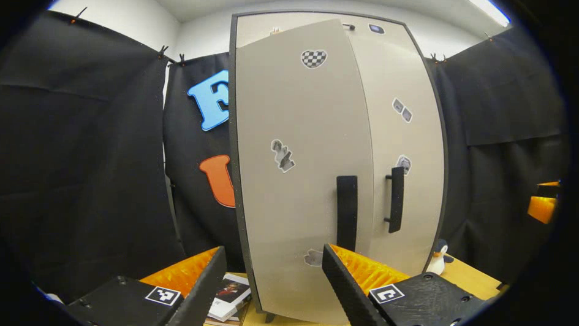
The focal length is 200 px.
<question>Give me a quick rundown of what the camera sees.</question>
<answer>A tall cabinet with two doors fills the middle of the view, and its left door looks slightly open. Dark cloth hangs on both sides, with big letter shapes on the left and a penguin figure at the lower right. The gripper's two fingers come in from the bottom.</answer>
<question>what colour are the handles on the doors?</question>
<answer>They're black.</answer>
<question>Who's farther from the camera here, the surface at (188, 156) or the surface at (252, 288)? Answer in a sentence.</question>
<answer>Checking the surface at (188, 156) against the surface at (252, 288), the farther from the camera turns out to be the surface at (188, 156).</answer>
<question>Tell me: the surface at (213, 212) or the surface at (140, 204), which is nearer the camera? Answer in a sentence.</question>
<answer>The surface at (213, 212) and the surface at (140, 204) differ in depth, and the closer of them is the surface at (140, 204).</answer>
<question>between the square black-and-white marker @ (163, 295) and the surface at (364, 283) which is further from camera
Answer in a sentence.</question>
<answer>Of the two, the square black-and-white marker @ (163, 295) and the surface at (364, 283), the farther is the surface at (364, 283).</answer>
